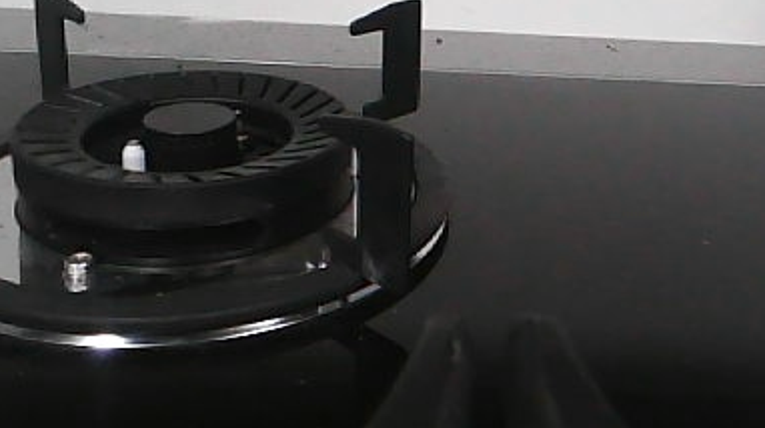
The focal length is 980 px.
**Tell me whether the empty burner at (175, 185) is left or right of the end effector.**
left

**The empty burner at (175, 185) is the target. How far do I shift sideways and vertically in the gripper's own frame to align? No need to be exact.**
9 cm to the left, then 5 cm down

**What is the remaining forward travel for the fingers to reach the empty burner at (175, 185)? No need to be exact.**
around 17 cm

